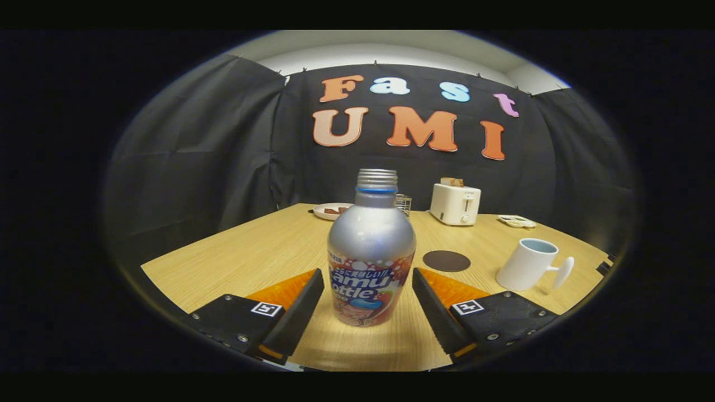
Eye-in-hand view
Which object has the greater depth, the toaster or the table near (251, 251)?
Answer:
The toaster
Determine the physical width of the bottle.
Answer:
64mm
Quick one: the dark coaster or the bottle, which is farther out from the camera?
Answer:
The dark coaster
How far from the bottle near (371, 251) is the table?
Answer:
308mm
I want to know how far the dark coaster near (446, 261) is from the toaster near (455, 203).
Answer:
291mm
